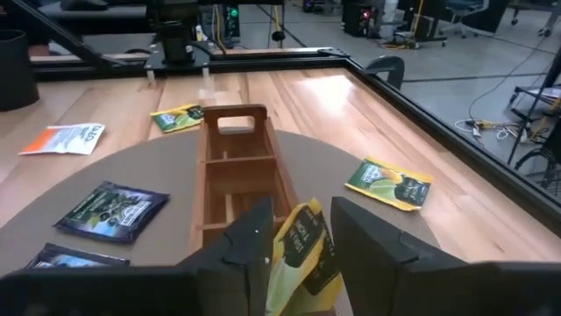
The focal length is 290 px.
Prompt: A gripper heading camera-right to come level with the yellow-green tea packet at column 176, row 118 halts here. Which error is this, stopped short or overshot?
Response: overshot

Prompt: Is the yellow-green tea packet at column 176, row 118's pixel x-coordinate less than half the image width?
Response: yes

